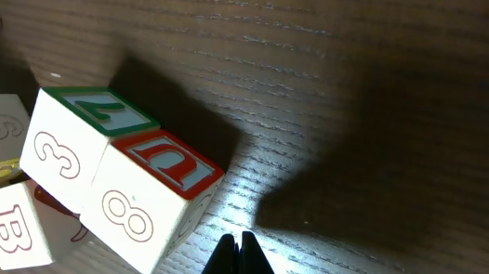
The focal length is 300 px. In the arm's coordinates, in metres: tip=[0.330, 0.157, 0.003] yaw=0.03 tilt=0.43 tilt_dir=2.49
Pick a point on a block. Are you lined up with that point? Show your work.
Block: at (157, 180)
Where the gripper would land: (246, 238)
Offset right in the image ≈ -0.016 m
Offset up in the image ≈ 0.027 m
Image right, in the arm's axes = (cos(yaw), sin(yaw)) = (cos(0.03), sin(0.03)) = (1.000, 0.030)
Image up, in the arm's axes = (-sin(yaw), cos(yaw)) = (-0.030, 1.000)
Move = offset right * image right + offset up * image up = -0.016 * (1.000, 0.030) + 0.027 * (-0.030, 1.000) = (-0.017, 0.027) m
Target = tip + move = (0.330, 0.157) + (-0.017, 0.027) = (0.313, 0.184) m
Length of the move = sqrt((-0.017)^2 + 0.027^2) = 0.032 m
Lined up (within 0.02 m)? 0.032 >= 0.02, so no
